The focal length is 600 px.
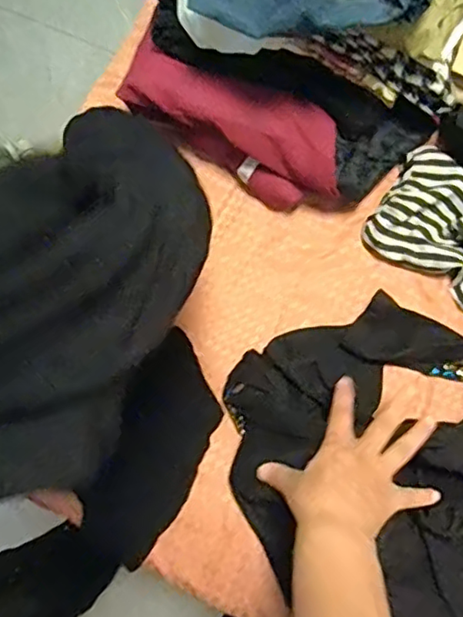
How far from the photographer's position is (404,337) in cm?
66.3

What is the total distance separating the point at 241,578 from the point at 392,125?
20.59 inches

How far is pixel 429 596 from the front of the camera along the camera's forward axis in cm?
60.9

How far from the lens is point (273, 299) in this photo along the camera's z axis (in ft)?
2.378

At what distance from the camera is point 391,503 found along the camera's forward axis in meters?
0.530

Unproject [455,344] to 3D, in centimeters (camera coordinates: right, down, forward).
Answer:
(24.7, 3.9, 64.3)

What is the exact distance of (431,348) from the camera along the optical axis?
655 millimetres

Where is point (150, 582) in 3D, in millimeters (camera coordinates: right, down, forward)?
(-140, 491, 1161)

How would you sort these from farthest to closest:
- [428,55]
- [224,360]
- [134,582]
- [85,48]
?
[85,48] → [134,582] → [224,360] → [428,55]

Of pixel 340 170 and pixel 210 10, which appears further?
pixel 340 170

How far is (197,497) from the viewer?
2.249ft

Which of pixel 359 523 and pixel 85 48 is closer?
pixel 359 523

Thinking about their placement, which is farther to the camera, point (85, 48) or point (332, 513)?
point (85, 48)

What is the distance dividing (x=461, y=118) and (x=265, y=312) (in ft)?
1.079

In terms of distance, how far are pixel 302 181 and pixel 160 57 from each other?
0.216 meters

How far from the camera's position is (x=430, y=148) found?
2.271ft

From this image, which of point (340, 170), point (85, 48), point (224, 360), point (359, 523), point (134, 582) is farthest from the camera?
point (85, 48)

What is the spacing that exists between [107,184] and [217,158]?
5.61 inches

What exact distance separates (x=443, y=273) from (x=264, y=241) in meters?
0.219

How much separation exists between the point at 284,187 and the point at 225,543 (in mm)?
394

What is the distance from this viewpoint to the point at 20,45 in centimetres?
155.9

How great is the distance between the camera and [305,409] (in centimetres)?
65.6

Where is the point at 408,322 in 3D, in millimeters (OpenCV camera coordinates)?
(199, 15, 658)
